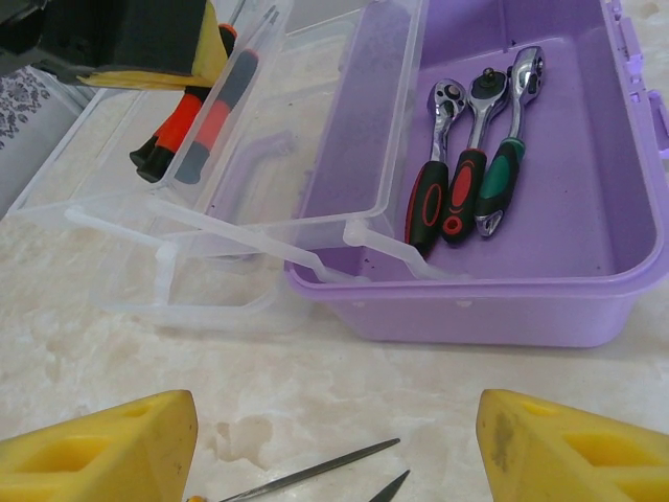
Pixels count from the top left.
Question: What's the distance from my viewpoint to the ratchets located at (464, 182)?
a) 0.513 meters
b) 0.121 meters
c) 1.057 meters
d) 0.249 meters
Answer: d

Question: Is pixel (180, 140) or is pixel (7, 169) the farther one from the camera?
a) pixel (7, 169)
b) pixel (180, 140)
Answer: a

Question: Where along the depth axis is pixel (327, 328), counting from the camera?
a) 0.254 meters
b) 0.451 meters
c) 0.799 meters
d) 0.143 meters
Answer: a

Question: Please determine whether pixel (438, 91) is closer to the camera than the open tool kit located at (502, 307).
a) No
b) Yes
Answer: a

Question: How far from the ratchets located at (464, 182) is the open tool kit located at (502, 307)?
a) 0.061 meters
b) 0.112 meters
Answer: b

